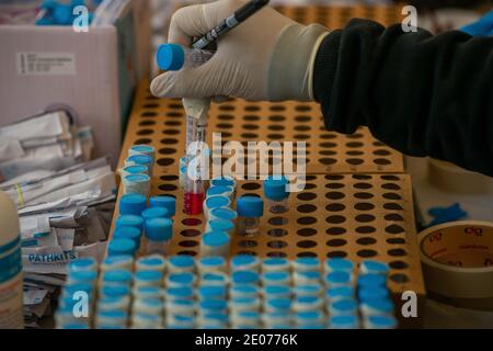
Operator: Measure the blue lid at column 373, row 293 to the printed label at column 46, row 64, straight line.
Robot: ~0.407 metres
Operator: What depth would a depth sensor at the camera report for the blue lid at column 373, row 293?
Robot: That's 0.749 metres.
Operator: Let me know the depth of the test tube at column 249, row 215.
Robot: The camera is 0.854 metres from the test tube at column 249, row 215.
